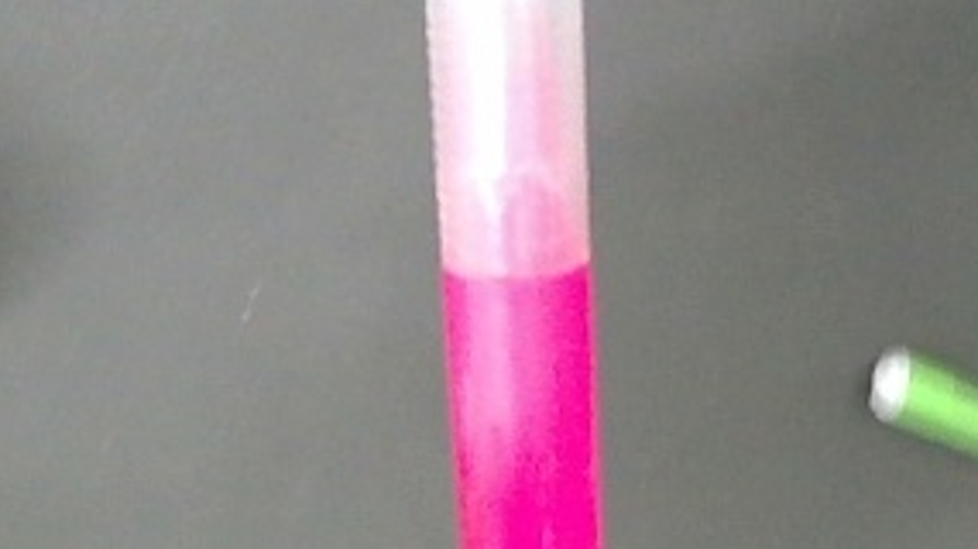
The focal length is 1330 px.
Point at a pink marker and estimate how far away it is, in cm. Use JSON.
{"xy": [506, 60], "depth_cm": 11.9}
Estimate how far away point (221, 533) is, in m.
0.428
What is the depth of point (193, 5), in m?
0.348
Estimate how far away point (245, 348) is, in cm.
39.8
